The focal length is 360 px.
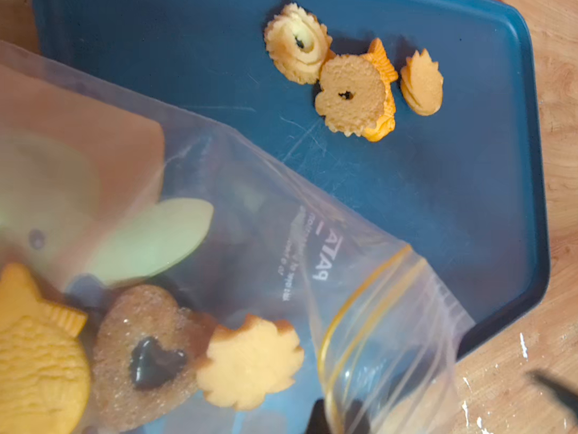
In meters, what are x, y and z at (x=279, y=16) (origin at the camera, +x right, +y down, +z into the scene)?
(-0.004, -0.102, 0.197)

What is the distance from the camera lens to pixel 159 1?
17.7 cm

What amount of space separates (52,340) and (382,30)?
239mm

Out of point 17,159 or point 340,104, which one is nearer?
point 17,159

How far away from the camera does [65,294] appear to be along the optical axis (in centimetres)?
14.3

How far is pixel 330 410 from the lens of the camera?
0.086 metres

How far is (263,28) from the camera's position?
200 mm

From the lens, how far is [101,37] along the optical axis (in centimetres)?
16.6

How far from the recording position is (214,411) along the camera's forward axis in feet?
0.561

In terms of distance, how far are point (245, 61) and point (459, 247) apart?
0.208m

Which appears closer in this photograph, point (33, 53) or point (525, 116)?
point (33, 53)

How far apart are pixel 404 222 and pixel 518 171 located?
0.167 m

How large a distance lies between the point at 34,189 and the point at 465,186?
27.5cm

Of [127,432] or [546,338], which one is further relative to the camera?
[546,338]

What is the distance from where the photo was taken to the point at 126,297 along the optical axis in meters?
0.146

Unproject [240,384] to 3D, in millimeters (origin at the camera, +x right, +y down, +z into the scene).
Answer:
(-19, 68, 160)

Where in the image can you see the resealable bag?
[358,304]

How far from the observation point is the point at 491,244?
29.9 cm
